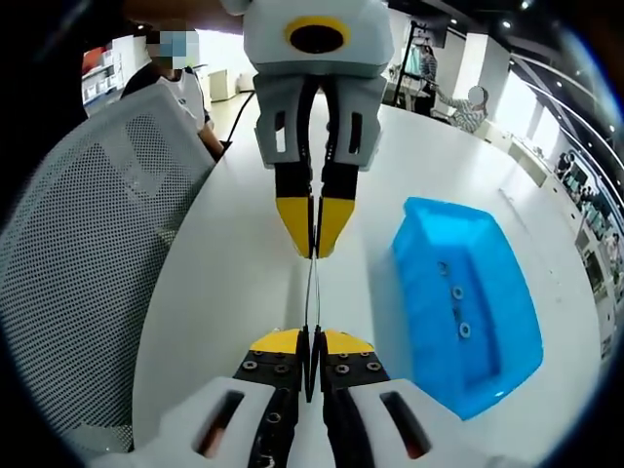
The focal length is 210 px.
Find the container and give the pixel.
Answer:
(497, 341)

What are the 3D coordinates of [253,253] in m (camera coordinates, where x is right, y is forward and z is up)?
(-0.051, 0.172, -0.014)

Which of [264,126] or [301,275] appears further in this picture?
[301,275]

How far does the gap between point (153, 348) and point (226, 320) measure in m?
0.07

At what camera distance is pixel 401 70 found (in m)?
1.21

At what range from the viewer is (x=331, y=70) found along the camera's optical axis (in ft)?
0.29

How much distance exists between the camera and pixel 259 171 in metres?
0.25

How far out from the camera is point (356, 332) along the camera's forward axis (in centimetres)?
13.6

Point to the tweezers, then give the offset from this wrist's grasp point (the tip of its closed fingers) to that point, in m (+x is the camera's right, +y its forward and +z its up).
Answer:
(308, 300), offset (-0.008, 0.024, 0.015)

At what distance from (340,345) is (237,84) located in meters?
4.77

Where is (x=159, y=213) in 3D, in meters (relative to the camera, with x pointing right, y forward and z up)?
(-0.174, 0.184, 0.028)

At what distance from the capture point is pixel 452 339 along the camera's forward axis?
83 mm

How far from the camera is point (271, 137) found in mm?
113

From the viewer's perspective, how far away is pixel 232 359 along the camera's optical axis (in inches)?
4.52

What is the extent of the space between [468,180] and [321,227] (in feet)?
1.19

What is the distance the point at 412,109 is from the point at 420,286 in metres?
2.46

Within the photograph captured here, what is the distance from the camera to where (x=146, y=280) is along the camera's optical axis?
0.16m

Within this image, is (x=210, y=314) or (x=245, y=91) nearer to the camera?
(x=210, y=314)

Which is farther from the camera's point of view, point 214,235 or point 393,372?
point 214,235
